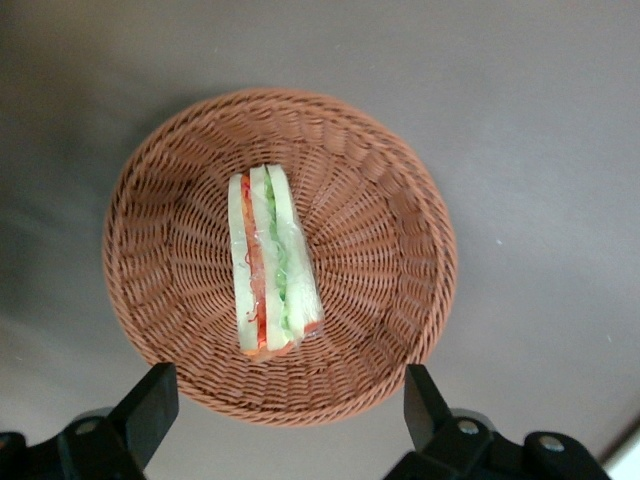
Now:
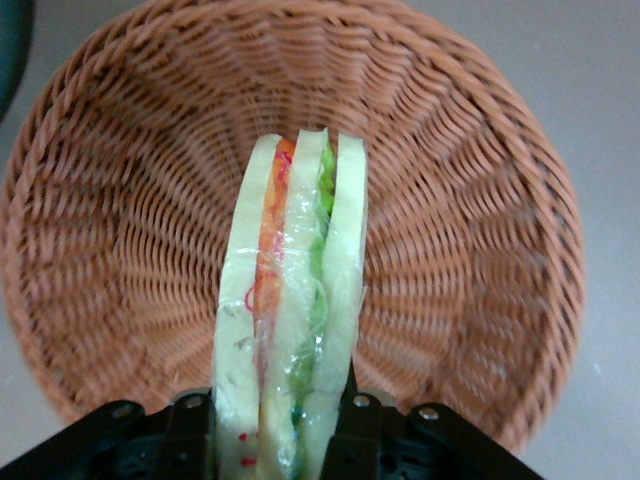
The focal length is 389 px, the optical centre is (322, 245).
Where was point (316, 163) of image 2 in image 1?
[262, 184]
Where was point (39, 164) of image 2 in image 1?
[119, 246]
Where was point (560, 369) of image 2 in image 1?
[450, 248]
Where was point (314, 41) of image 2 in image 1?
[241, 121]
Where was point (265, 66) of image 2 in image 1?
[222, 142]
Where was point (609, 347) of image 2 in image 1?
[498, 226]
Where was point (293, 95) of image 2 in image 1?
[244, 151]
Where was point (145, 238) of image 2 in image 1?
[189, 269]
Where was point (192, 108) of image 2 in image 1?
[188, 181]
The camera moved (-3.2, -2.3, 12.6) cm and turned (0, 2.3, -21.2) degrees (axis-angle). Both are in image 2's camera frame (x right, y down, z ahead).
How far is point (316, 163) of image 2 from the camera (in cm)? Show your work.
Match in image 1: (262, 184)
Lens distortion: small
With the camera's turn undone = (262, 184) rotated by (0, -2.3, 21.2) degrees = (273, 163)
Parallax in x = 273 − 316 = -43 px
Pixels from centre = 273 − 322 = -49 px
Depth = (focal length × move right − pixels from centre × move ahead) / parallax = (389 × (-3.2) − (-49) × 12.6) / (-43) = (-1244.8 − (-617.4)) / (-43) = -627.4 / (-43) = 14.6 cm
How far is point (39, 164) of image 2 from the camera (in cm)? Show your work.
Match in image 1: (119, 246)
Lens distortion: small
With the camera's turn undone = (119, 246) rotated by (0, -2.3, 21.2) degrees = (113, 168)
Parallax in x = 113 − 39 = 74 px
Pixels from centre = 113 − 322 = -209 px
Depth = (focal length × move right − pixels from centre × move ahead) / parallax = (389 × (-3.2) − (-209) × 12.6) / 74 = (-1244.8 − (-2633.4)) / 74 = 1388.6 / 74 = 18.8 cm
